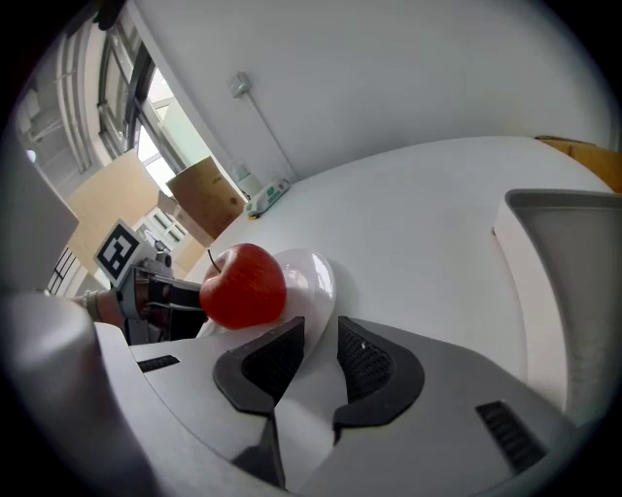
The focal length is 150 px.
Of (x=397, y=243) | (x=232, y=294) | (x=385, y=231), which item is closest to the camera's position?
(x=232, y=294)

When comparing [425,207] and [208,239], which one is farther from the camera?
[208,239]

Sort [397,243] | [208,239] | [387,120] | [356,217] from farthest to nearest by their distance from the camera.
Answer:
[208,239], [387,120], [356,217], [397,243]

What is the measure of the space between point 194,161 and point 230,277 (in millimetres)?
1752

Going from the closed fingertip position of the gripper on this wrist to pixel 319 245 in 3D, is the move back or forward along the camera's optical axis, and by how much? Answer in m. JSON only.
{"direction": "forward", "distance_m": 0.098}

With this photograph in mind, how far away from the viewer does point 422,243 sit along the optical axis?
0.410ft

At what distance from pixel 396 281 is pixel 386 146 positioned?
536mm

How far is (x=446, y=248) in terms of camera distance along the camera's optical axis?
10.8 cm

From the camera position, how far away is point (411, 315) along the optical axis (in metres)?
0.089

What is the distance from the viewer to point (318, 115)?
42.2 cm

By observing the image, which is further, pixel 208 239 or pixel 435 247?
pixel 208 239

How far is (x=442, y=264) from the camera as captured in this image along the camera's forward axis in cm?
10.1

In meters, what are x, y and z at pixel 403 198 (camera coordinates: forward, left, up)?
(0.185, -0.124, 0.070)

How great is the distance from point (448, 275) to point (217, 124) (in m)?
0.977

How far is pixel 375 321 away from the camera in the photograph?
101 mm

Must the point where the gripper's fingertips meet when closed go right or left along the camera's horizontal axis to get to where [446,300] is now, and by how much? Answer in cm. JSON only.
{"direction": "right", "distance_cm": 10.1}

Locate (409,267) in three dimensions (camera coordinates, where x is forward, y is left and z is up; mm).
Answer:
(116, -82, -18)

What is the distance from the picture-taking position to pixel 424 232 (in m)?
0.132

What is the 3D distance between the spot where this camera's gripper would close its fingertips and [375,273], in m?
0.073

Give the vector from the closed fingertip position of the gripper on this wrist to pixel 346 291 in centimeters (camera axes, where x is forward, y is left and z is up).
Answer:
(2.6, -3.5, 1.1)

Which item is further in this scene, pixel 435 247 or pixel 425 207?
pixel 425 207

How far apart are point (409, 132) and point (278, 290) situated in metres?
0.605

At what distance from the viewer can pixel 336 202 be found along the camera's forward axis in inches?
10.67

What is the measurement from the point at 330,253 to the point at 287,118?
0.598 m

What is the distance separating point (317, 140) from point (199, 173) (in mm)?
707

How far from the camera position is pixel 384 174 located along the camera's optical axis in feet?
0.868

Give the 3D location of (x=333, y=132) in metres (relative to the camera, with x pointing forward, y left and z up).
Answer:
(0.457, -0.064, 0.426)
